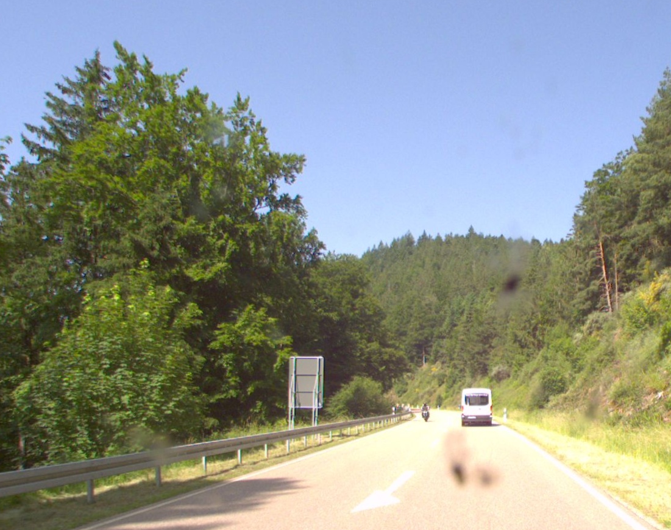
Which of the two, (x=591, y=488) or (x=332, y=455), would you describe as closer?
(x=591, y=488)

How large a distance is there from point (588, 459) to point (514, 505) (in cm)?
634

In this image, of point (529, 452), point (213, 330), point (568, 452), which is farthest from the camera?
point (213, 330)

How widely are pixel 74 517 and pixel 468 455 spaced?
10409 millimetres

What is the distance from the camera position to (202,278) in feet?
139

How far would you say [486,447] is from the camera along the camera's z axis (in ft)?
60.9

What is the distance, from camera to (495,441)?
21.7 m

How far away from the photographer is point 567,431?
81.3 feet

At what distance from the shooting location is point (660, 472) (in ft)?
35.9

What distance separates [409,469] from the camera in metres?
13.0

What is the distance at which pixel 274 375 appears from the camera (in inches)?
1546

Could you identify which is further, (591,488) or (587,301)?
(587,301)

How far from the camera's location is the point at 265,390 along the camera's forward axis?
148 feet

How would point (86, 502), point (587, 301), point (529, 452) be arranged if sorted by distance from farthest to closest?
point (587, 301)
point (529, 452)
point (86, 502)

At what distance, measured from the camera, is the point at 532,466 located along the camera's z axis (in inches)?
499

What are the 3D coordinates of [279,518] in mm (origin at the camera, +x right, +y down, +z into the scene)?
(-769, 3381, 7957)

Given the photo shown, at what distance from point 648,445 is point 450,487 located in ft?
25.3

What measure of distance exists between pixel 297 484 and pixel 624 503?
6.37 meters

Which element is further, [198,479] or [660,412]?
[660,412]

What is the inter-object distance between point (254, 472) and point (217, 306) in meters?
34.0

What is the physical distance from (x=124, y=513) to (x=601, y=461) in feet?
33.1

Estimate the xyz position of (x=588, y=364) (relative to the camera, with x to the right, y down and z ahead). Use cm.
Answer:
(2003, 735, 4375)

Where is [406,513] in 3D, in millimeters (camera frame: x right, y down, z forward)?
(956, 3374, 7791)
